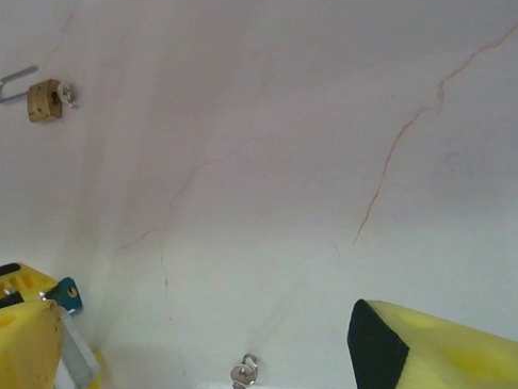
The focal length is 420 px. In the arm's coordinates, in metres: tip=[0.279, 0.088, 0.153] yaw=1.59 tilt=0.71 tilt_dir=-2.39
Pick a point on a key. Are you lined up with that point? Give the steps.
Key: pixel (240, 377)
Spot straight below the gripper: (343, 246)
Offset right in the picture ≈ -0.060 m
Offset up in the picture ≈ -0.081 m
Picture right, in the arm's axes = (cos(yaw), sin(yaw)) = (cos(1.59), sin(1.59)) = (-0.019, 1.000)
Picture up, in the arm's axes = (-sin(yaw), cos(yaw)) = (-1.000, -0.019)
Move = offset right · picture right + offset up · picture up = -0.060 · (-0.019, 1.000) + (-0.081) · (-1.000, -0.019) = (0.082, -0.058) m
Goal = tip + move = (0.279, 0.088) + (0.082, -0.058) = (0.361, 0.030) m
Distance to move = √(0.082² + (-0.058)²) = 0.100 m
Lined up (within 0.02 m)? 0.100 ≥ 0.02, so no
